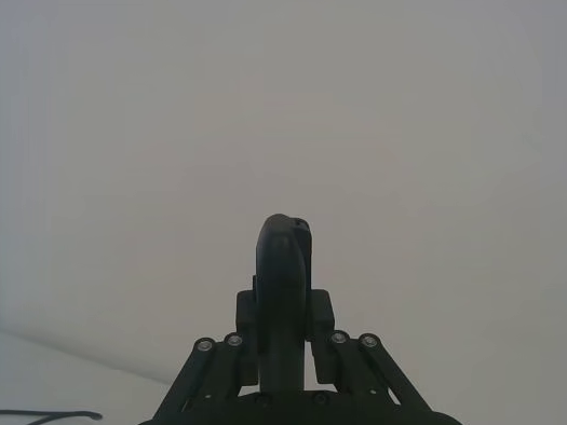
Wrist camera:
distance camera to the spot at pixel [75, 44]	60 cm
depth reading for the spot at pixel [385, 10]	47 cm
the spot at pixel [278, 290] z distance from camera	15 cm
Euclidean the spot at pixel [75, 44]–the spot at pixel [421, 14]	47 cm
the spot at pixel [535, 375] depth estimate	49 cm
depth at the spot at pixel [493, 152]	47 cm
